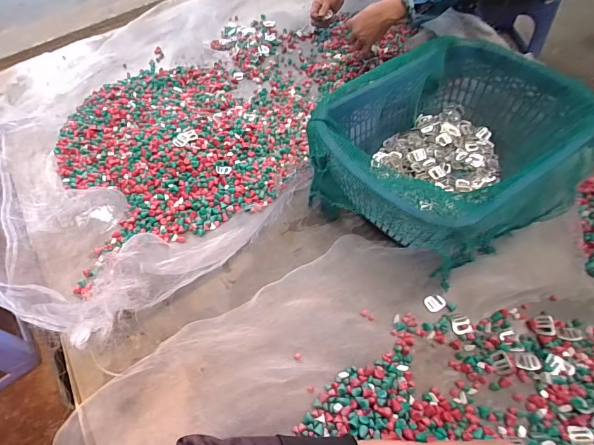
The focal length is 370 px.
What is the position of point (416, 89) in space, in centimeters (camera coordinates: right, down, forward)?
(24.5, -27.8, 81.1)

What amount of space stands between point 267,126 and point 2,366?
30.03 inches

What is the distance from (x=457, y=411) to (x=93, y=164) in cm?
87.3

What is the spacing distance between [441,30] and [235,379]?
988 mm

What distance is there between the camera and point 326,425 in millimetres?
557

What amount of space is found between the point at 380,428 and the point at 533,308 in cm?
35.1

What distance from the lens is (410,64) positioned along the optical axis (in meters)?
0.768

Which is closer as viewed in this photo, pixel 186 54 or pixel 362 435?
pixel 362 435

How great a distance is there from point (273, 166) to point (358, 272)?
317mm

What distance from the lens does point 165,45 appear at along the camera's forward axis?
1.208 m

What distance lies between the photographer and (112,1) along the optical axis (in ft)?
5.321

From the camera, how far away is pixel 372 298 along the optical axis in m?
0.684

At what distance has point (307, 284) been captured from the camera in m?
0.689

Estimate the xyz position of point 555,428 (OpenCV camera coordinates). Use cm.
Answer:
(37.2, 29.9, 58.6)

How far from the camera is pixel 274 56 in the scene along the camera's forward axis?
1.146 m

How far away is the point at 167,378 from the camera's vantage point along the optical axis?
1.898 ft

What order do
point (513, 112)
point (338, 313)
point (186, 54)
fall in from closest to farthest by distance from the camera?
point (338, 313)
point (513, 112)
point (186, 54)

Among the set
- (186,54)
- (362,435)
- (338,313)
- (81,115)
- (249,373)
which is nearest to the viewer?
(362,435)

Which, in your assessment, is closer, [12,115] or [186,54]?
[12,115]

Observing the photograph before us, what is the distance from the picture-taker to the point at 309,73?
1.069 meters

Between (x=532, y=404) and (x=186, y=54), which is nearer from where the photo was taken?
(x=532, y=404)

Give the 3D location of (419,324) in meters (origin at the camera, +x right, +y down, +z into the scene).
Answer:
(0.203, 0.172, 0.657)

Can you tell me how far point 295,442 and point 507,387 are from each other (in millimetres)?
440
